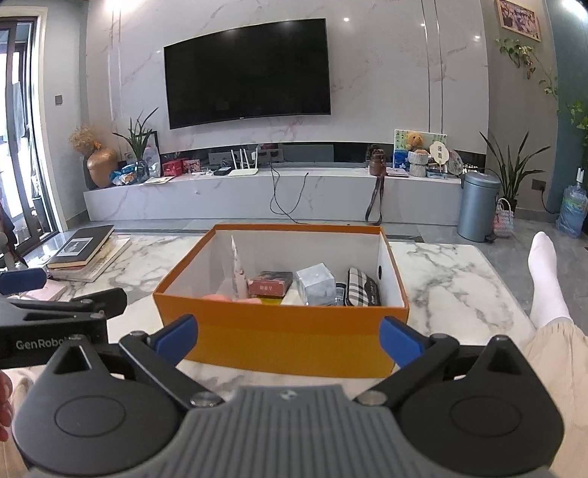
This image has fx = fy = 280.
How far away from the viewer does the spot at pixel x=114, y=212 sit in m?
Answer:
Its depth is about 2.14 meters.
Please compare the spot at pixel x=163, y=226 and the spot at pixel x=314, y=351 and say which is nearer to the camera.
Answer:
The spot at pixel x=314, y=351 is closer.
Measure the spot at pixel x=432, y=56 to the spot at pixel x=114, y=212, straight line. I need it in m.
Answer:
Estimated: 2.81 meters.
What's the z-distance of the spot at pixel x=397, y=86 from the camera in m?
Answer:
Maybe 1.64 meters.
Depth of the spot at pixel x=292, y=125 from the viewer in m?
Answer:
The spot at pixel x=292, y=125 sits about 1.88 meters away.
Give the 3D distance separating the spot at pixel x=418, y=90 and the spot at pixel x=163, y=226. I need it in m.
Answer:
I'd say 2.07 meters.
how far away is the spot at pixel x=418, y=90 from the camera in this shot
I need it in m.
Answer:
I'd say 1.62 meters.
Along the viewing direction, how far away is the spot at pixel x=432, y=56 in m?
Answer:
The camera is 1.49 meters from the spot at pixel x=432, y=56.
